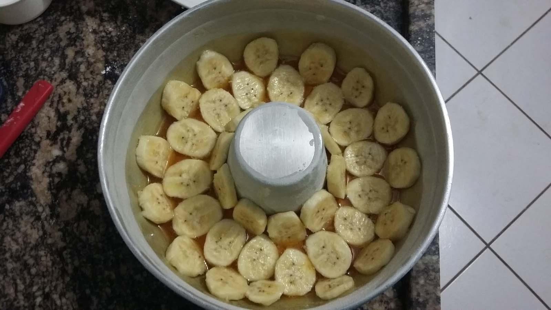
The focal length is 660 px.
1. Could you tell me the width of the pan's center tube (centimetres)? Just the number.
6.4
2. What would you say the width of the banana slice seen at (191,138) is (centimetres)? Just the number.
2.6
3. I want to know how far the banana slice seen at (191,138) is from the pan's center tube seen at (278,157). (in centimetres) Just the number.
7.7
